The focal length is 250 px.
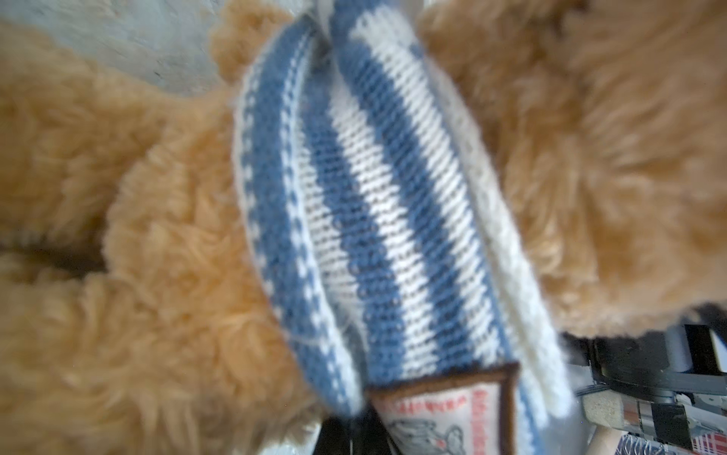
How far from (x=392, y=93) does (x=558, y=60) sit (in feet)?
0.107

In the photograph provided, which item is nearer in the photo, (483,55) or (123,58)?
(483,55)

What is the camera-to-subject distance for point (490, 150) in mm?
54

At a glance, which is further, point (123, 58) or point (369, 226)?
point (123, 58)

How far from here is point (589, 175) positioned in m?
0.051

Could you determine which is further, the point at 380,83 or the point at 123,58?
the point at 123,58

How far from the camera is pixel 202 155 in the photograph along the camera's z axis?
0.061 m

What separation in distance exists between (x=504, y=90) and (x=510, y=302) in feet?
0.137

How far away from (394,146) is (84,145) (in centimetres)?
7.8

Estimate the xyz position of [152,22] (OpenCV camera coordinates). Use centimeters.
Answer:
(-9.4, -9.7, 12.0)

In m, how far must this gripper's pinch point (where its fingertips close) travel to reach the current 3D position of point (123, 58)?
0.161

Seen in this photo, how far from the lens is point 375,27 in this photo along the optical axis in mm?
54

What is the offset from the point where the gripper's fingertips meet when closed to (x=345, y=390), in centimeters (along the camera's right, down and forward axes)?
(0.0, -2.0, -3.8)

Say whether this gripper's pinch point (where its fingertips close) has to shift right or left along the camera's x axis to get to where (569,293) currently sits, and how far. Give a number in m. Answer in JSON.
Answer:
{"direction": "right", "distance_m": 0.049}

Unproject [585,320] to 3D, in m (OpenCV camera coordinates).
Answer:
(0.055, 0.017, 0.059)

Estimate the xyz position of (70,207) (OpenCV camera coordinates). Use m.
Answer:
(-0.073, -0.009, 0.066)

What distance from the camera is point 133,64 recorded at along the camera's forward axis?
11.3cm

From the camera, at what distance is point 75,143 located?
6.4cm

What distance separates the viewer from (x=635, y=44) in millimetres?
44

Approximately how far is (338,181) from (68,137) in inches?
2.71

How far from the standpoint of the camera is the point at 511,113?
0.053 m

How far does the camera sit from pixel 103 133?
67 millimetres

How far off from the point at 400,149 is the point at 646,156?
0.044 metres
